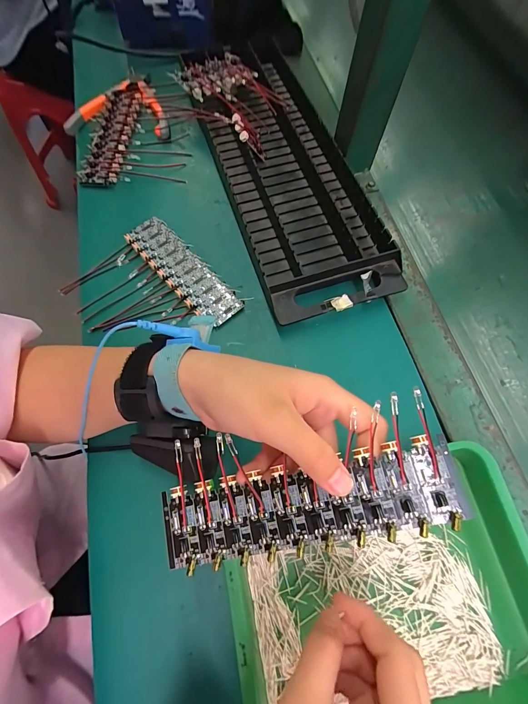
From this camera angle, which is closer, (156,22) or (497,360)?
(497,360)

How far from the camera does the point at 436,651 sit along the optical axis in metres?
0.224

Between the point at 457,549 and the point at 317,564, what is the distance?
0.353ft

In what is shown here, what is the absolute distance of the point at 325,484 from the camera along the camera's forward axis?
0.163 m

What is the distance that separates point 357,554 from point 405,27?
1.357ft

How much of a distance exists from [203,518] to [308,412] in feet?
0.286

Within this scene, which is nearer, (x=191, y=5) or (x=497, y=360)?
(x=497, y=360)

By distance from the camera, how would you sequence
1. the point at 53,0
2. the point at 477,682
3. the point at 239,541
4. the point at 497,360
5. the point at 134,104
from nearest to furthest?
the point at 239,541 < the point at 477,682 < the point at 497,360 < the point at 134,104 < the point at 53,0

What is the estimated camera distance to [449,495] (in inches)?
6.44

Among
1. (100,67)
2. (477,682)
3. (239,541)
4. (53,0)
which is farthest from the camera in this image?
(53,0)

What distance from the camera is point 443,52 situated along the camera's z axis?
1.103 feet

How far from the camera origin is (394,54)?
10.87 inches

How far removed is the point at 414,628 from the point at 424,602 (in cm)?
1.8

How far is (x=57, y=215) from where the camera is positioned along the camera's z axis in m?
2.098

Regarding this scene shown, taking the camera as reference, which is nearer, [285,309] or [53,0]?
[285,309]

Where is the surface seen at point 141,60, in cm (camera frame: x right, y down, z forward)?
(-18.9, -44.8, 49.8)

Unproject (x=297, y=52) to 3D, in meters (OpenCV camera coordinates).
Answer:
(0.048, -0.429, 0.463)

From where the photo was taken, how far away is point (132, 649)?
0.764 feet

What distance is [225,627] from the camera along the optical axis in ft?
0.751

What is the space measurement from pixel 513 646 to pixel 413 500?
6.90 inches

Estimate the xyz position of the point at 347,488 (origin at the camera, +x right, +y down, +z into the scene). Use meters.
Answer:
(0.043, 0.069, 0.165)

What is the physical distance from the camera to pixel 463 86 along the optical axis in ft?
1.259

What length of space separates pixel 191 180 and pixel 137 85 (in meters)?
0.191
